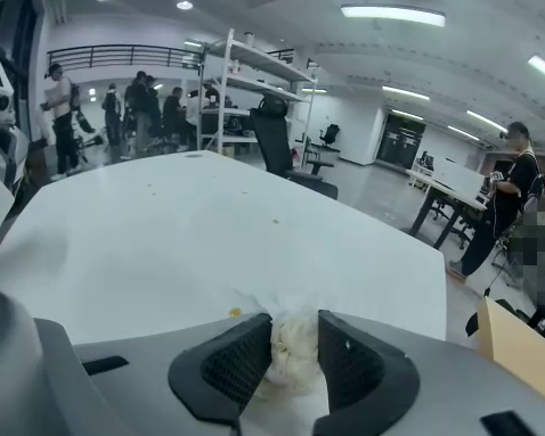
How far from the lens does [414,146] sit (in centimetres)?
487.9

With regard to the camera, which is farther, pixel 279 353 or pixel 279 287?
pixel 279 287

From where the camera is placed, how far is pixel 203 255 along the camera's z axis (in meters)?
0.170

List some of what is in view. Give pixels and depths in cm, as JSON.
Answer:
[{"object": "crumpled tissue", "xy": [294, 360], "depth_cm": 8.8}]

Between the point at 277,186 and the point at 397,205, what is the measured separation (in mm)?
3214

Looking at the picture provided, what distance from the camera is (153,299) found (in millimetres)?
119

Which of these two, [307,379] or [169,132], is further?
[169,132]

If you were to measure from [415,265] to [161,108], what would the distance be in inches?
155.24

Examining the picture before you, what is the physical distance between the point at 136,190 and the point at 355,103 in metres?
7.029

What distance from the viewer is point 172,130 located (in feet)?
9.786

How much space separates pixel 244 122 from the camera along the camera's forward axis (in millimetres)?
3101

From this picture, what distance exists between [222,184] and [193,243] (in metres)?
0.185

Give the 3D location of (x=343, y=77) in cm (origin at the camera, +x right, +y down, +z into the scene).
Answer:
(205.4, -440.9, 426.7)

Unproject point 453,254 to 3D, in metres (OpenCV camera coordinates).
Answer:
(2.251, 0.430, 1.445)

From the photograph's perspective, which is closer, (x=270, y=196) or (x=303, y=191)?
(x=270, y=196)

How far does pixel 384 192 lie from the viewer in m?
3.233

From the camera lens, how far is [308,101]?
2.928 meters

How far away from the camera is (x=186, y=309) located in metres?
0.118
